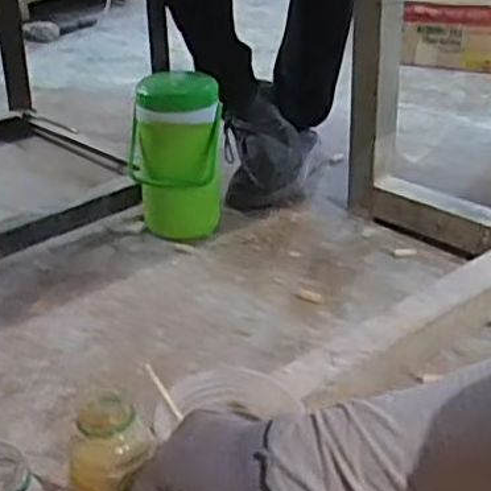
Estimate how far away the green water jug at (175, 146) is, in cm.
119.6
